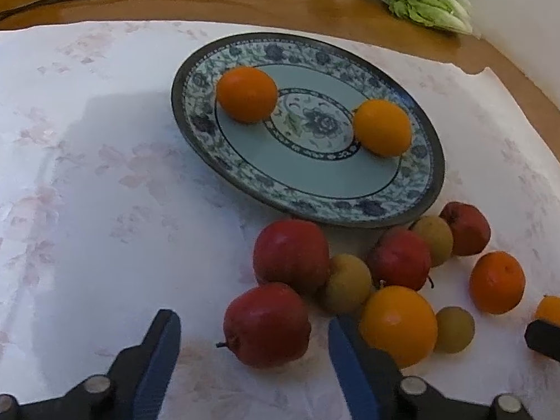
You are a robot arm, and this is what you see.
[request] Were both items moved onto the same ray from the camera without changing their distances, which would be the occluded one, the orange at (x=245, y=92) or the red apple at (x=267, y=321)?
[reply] The orange.
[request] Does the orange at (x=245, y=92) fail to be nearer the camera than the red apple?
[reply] Yes.
